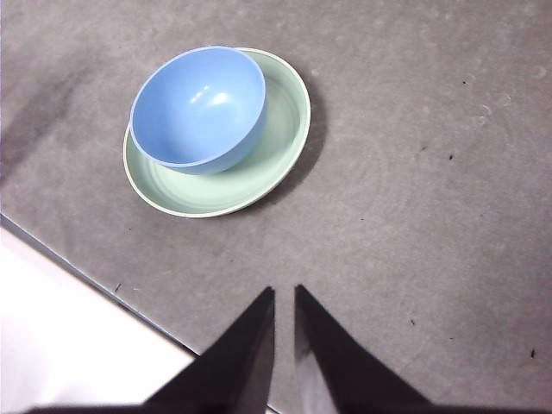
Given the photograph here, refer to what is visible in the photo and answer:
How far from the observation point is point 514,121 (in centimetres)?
34.6

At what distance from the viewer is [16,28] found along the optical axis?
59.8 cm

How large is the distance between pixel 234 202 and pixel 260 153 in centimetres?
6.0

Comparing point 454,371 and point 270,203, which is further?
point 270,203

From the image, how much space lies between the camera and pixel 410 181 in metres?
0.345

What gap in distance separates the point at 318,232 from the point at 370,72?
181 millimetres

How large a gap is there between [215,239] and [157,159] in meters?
0.089

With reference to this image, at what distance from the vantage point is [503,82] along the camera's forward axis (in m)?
0.364

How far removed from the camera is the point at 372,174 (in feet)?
1.168

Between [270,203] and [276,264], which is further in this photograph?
[270,203]

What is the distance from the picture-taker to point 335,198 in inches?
13.95

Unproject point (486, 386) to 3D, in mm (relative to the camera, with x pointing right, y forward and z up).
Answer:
(142, 272, -126)

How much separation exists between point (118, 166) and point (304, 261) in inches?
9.57

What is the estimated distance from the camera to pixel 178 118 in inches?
16.16

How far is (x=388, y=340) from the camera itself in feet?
0.977

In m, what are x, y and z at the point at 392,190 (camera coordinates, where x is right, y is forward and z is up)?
(0.098, 0.345, 0.014)

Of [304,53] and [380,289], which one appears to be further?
[304,53]
